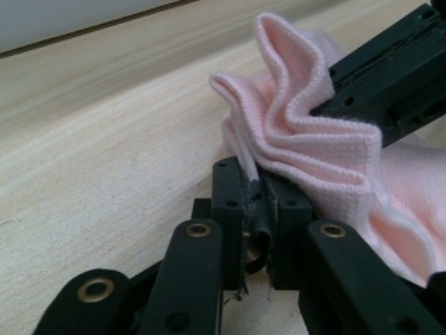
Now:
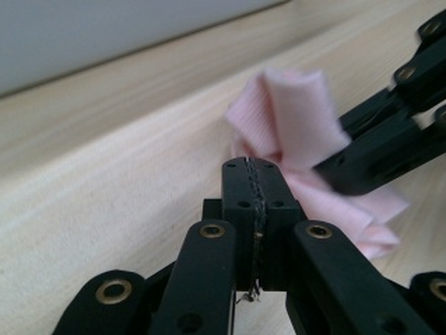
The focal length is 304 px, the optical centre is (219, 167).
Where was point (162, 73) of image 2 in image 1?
[189, 31]
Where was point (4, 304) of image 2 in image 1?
[22, 253]
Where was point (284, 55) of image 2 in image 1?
[318, 17]
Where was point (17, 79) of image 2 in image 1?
[39, 29]
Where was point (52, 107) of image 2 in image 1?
[74, 61]
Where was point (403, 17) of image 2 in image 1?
out of view
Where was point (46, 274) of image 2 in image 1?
[66, 225]
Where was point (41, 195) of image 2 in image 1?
[61, 147]
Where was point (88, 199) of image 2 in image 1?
[110, 153]
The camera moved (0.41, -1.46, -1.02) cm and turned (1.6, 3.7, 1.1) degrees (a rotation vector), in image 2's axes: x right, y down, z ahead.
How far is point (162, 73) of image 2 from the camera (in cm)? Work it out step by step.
In image 1: (189, 31)
Lens distortion: small
Without the rotation = (189, 31) rotated by (-1.6, -3.7, -1.1) degrees = (167, 41)
Parallax in y = 41 - 73 = -32 px
Pixels from centre = 41 - 167 = -126 px
Depth = (focal length * move down - pixels from centre * move ahead) / parallax = (304 * (-1.46) - (-126) * (-1.02)) / (-32) = (-443.84 - 128.52) / (-32) = -572.36 / (-32) = 17.9 cm
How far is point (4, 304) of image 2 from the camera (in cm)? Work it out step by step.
In image 1: (22, 253)
Lens distortion: small
Without the rotation = (22, 253) rotated by (-1.6, -3.7, -1.1) degrees = (-7, 271)
Parallax in y = 271 - 304 = -33 px
Pixels from centre = 271 - 167 = 104 px
Depth = (focal length * move down - pixels from centre * move ahead) / parallax = (304 * (-1.46) - 104 * (-1.02)) / (-33) = (-443.84 - (-106.08)) / (-33) = -337.76 / (-33) = 10.2 cm
